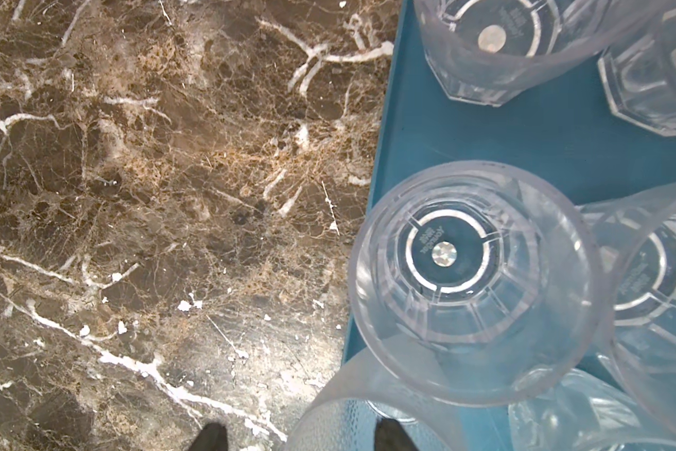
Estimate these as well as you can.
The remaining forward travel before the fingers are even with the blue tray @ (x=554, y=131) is 0.13m.
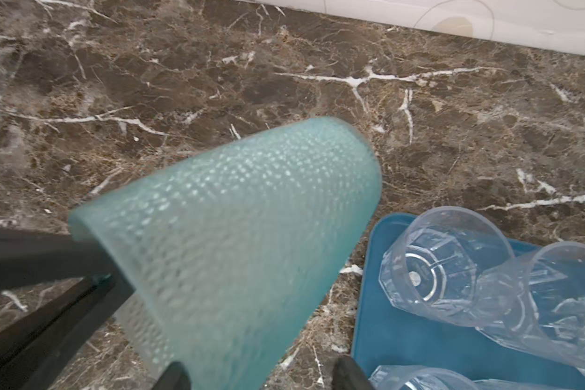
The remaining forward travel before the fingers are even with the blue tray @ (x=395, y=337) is 0.15m.
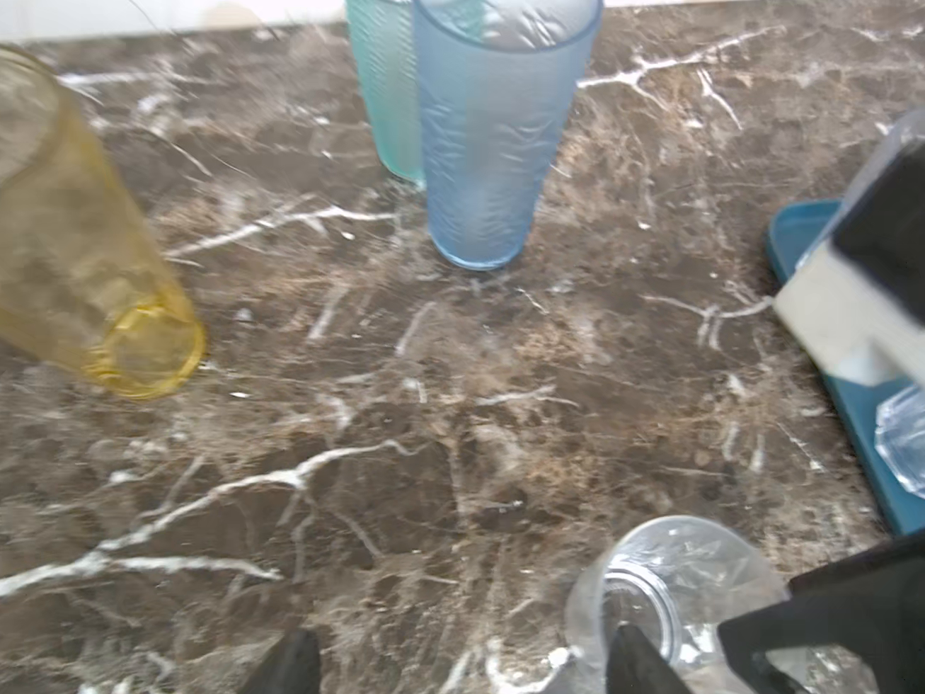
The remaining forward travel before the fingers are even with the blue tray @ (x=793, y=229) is 0.28m.
